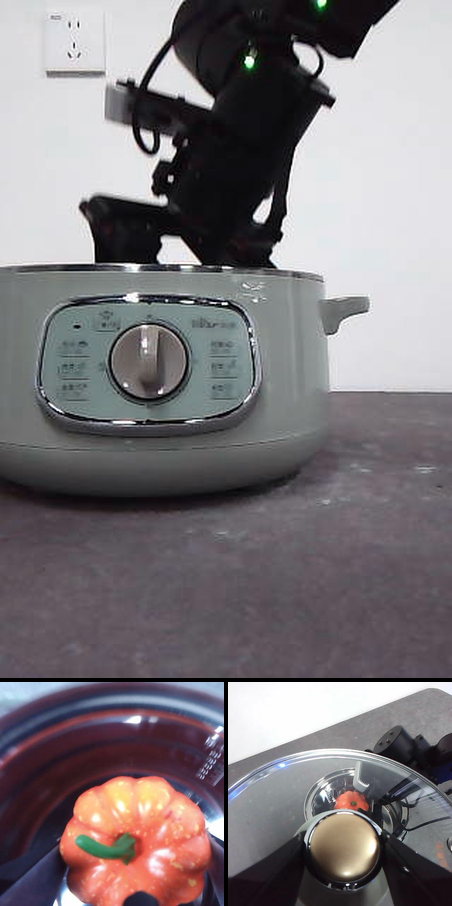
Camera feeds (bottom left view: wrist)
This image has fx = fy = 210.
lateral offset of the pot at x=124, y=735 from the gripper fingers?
1.0cm left
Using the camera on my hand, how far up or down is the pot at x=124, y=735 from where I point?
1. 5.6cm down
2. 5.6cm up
2. 5.6cm up
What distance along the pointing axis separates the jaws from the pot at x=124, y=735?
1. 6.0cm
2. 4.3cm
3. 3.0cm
1. 6.0cm
